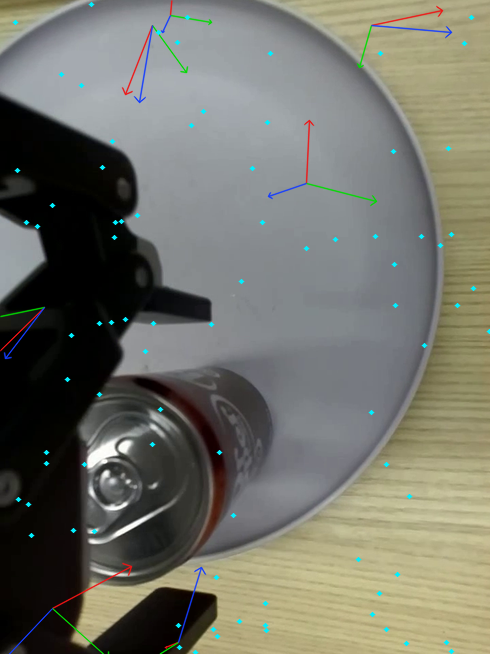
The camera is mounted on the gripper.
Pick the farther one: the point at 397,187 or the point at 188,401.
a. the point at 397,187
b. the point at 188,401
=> a
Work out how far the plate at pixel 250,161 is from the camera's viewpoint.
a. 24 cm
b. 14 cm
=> a
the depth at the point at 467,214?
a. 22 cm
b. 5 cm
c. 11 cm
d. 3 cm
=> a
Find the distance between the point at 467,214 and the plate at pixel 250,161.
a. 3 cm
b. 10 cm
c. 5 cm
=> b
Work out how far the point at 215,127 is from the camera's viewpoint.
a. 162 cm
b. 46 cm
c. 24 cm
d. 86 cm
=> c
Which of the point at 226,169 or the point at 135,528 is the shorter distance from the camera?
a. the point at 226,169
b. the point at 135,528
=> b
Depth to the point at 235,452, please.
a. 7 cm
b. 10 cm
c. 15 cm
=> c
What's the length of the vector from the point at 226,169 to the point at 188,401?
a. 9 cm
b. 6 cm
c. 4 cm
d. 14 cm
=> d
